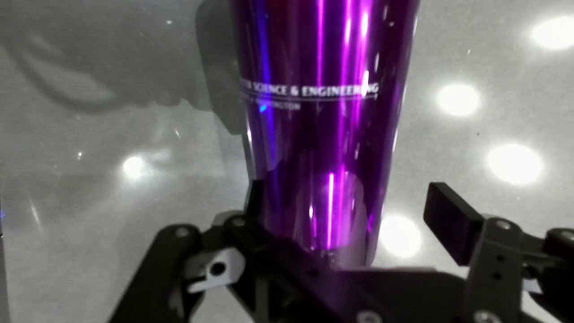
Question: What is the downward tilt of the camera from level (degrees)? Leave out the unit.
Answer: 69

